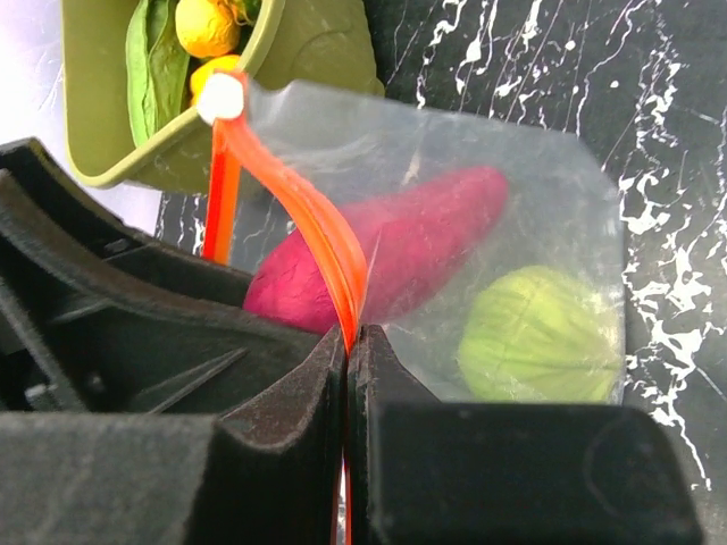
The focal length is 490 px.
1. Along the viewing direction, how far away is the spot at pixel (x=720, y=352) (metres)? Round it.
0.29
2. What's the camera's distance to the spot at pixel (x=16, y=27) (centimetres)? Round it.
54
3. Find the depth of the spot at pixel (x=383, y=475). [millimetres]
38
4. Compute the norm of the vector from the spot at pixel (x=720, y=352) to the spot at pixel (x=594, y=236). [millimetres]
105
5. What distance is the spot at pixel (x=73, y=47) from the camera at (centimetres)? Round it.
49
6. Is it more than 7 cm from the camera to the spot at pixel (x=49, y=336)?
yes
